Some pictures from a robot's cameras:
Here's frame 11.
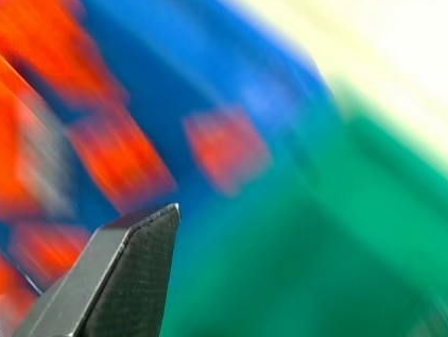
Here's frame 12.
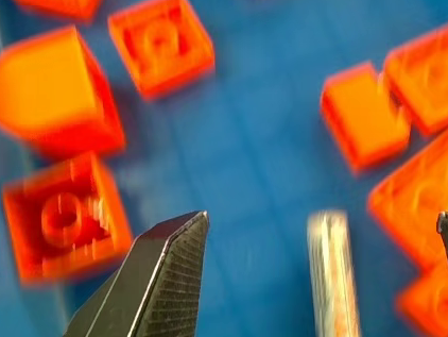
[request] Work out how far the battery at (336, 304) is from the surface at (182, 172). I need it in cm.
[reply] Measured in 3D, the distance from the battery at (336, 304) to the surface at (182, 172) is 7.5 cm.
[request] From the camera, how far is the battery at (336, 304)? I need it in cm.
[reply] In this image, the depth of the battery at (336, 304) is roughly 13.1 cm.
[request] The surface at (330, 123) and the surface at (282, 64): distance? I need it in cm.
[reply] The vector from the surface at (330, 123) to the surface at (282, 64) has a length of 3.4 cm.
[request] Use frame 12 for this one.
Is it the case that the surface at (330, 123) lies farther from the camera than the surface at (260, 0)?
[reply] no
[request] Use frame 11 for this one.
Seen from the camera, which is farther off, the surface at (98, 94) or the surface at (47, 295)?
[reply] Of the surface at (98, 94) and the surface at (47, 295), the camera is farther from the surface at (98, 94).
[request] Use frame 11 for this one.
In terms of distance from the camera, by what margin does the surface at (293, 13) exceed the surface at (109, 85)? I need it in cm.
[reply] The distance from the camera to the surface at (293, 13) exceeds that to the surface at (109, 85) by 4.9 cm.
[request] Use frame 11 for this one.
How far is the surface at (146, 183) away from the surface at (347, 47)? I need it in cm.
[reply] The segment joining the surface at (146, 183) and the surface at (347, 47) has a length of 15.4 cm.
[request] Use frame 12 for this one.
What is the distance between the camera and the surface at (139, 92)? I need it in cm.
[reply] The surface at (139, 92) lies at roughly 17.7 cm from the camera.
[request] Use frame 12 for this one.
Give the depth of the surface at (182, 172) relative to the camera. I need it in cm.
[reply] The image puts the surface at (182, 172) at a depth of 16.4 cm.
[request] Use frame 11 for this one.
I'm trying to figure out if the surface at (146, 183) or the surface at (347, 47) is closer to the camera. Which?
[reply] The surface at (146, 183) and the surface at (347, 47) differ in depth, and the closer of them is the surface at (146, 183).
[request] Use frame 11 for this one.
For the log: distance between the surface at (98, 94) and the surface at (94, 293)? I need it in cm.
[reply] The estimated distance from the surface at (94, 293) to the surface at (98, 94) is 17.1 cm.
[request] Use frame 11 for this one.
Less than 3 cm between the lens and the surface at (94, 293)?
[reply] no
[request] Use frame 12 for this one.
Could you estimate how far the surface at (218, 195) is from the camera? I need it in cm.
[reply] The distance from the camera to the surface at (218, 195) is 16.0 cm.
